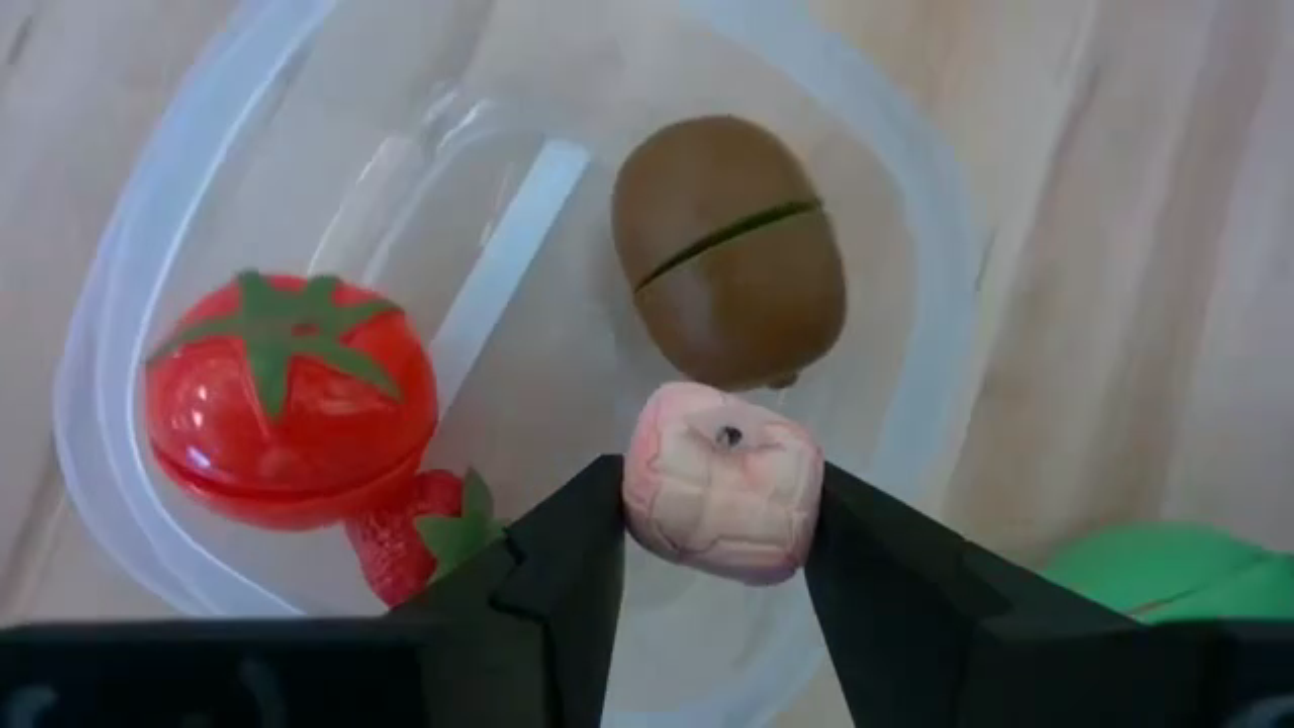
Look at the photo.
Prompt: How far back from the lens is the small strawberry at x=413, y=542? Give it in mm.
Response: ~157 millimeters.

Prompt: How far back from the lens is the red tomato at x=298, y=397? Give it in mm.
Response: ~137 millimeters.

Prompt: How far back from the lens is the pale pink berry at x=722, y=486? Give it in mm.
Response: ~89 millimeters.

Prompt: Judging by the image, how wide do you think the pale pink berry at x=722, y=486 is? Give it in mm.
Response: ~28 millimeters.

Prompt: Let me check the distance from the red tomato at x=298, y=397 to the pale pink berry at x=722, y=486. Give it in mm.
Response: ~97 millimeters.

